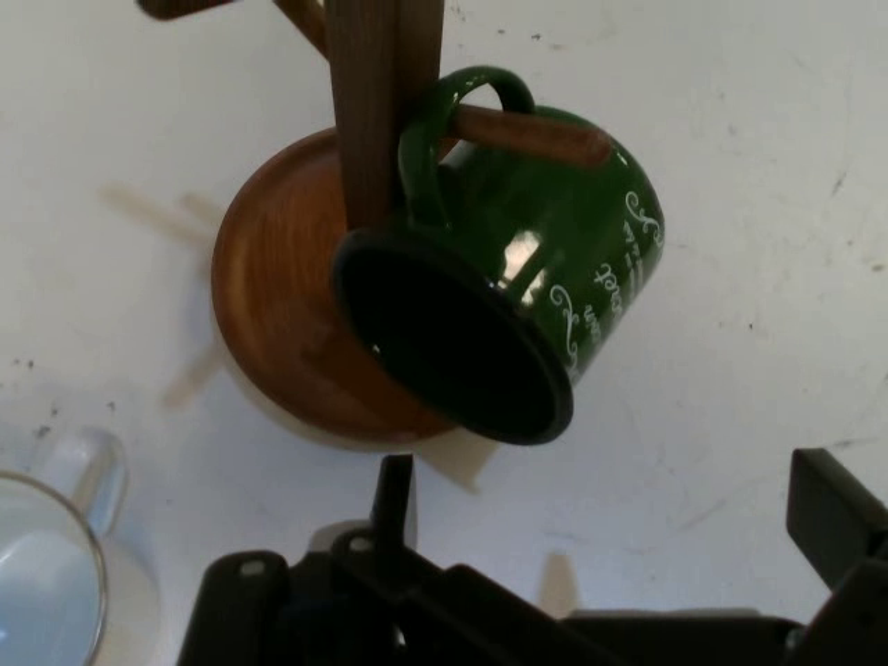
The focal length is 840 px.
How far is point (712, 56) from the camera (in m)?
0.435
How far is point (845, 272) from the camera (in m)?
0.388
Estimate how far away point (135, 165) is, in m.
0.398
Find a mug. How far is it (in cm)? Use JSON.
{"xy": [486, 299], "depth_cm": 22.7}
